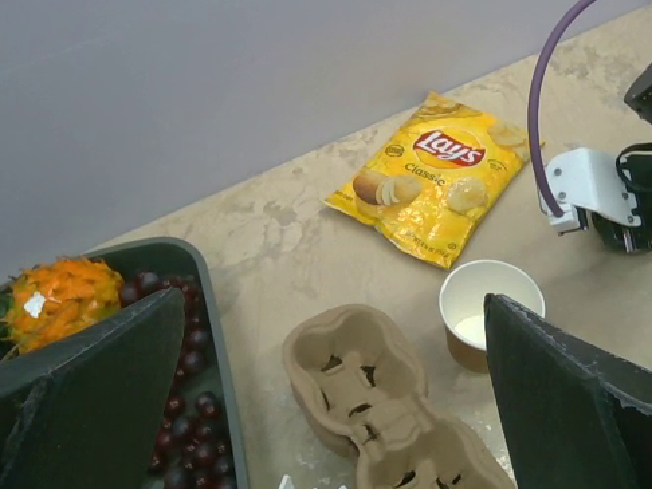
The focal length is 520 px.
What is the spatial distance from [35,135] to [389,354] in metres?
0.402

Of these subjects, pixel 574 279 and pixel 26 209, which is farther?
pixel 26 209

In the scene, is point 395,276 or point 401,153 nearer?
point 395,276

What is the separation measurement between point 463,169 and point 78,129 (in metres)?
0.423

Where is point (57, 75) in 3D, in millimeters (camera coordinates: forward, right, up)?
(492, -250, 157)

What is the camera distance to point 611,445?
74 mm

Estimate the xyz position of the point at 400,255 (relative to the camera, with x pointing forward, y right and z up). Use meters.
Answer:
(0.589, 0.085, -0.012)

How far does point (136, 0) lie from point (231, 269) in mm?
293

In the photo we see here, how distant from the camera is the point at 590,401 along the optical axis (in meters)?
0.080

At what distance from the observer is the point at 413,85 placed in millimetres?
699

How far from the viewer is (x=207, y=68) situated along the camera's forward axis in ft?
1.814

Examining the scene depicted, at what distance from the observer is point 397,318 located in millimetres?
545

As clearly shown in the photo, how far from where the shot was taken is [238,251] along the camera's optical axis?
2.050 ft

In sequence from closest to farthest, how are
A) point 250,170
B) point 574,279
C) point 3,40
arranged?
point 3,40, point 574,279, point 250,170

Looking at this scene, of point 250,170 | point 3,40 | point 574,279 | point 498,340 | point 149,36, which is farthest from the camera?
point 250,170

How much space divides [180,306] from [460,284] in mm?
351

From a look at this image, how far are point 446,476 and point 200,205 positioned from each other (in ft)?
1.421

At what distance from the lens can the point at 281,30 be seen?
55.7 centimetres

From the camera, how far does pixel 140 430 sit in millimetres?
123

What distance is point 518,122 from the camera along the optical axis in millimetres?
682

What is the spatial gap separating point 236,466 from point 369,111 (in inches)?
18.41

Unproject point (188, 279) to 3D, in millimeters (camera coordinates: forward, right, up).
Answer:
(548, -140, -35)
